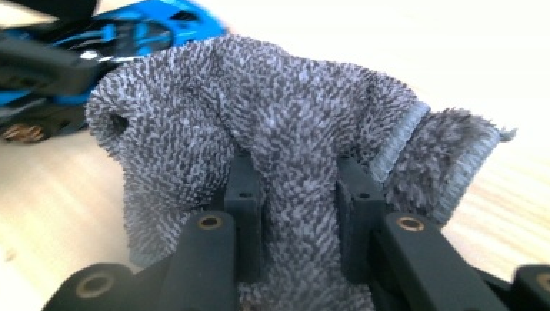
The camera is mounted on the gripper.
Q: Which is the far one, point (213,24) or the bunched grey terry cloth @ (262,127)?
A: Point (213,24)
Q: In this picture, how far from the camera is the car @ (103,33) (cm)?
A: 15.6 centimetres
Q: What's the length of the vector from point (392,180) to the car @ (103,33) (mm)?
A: 157 millimetres
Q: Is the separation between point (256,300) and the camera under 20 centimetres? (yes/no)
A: Yes
